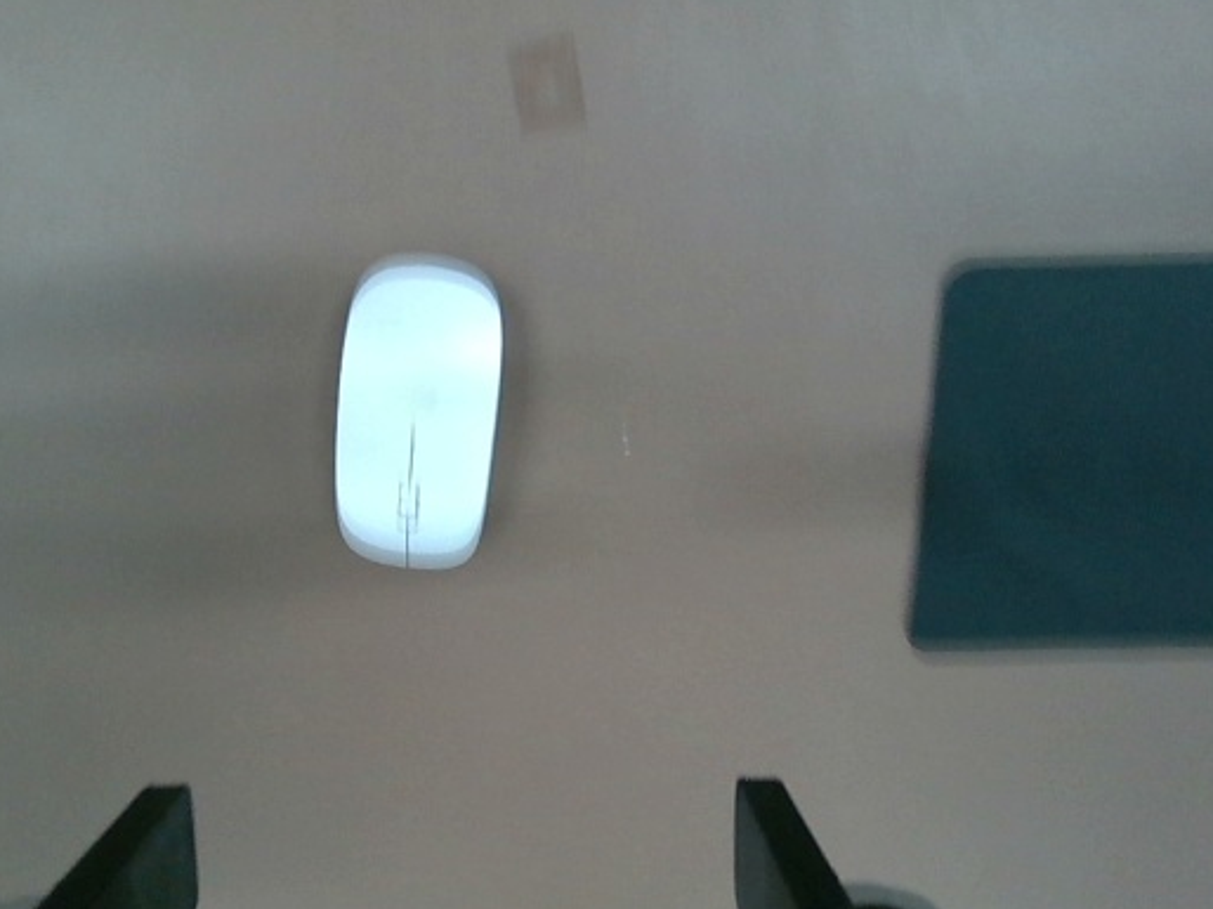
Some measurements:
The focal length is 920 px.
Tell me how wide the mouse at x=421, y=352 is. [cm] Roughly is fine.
About 6 centimetres.
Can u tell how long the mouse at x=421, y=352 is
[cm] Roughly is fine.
Maybe 12 centimetres.
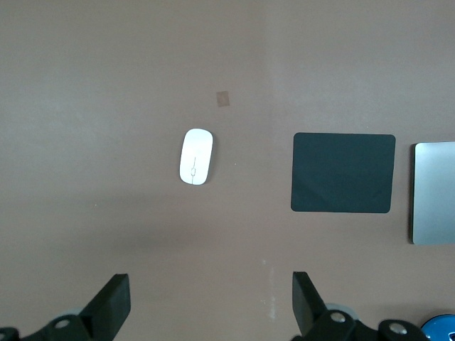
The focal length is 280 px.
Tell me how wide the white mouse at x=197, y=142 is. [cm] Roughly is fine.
About 6 centimetres.
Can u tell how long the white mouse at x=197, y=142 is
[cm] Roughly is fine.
Maybe 11 centimetres.
